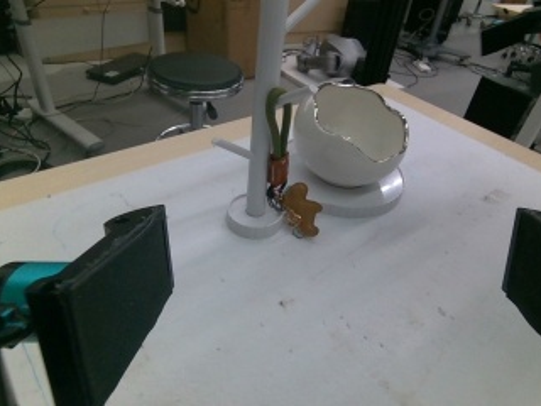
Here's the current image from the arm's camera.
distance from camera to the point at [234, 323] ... 29.9 centimeters
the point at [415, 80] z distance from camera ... 289.9 centimeters
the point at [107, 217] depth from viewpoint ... 38.3 centimeters
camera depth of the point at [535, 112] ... 179.3 centimeters
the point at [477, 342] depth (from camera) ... 30.0 centimeters
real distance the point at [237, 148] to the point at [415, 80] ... 300.3 centimeters
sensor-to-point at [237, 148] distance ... 32.3 centimeters
